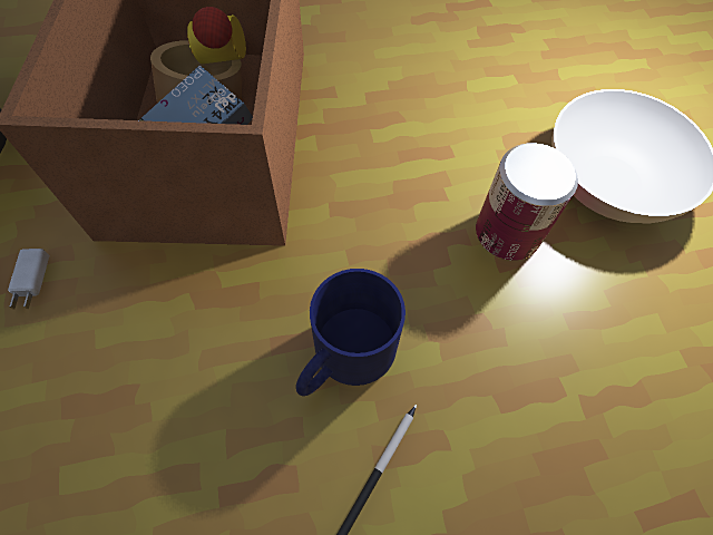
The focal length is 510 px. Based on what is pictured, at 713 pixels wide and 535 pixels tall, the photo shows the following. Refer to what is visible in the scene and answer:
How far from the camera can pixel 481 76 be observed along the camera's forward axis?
0.682 meters

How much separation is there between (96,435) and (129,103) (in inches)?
14.60

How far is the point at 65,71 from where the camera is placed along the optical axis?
1.561ft

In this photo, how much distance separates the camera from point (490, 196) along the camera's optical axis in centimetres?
50.1

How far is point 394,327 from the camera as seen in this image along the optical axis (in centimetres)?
47.9

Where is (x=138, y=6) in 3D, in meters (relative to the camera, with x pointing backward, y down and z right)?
(-0.627, -0.313, -0.259)

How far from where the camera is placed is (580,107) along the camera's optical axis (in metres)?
0.596

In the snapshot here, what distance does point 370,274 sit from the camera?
17.49 inches

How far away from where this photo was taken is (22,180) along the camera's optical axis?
1.926ft

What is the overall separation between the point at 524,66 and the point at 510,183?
321mm

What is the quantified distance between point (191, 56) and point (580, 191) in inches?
18.70

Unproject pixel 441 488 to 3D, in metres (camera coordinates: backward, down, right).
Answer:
(-0.439, 0.192, 0.075)

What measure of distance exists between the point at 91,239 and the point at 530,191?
44.5 cm

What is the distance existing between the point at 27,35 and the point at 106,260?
38.1 centimetres

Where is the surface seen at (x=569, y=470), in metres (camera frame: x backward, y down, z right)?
(-0.446, 0.182, 0.191)

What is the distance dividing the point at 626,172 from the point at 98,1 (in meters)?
0.612

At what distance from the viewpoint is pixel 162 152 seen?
42.4cm

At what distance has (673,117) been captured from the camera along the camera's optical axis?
1.910 feet
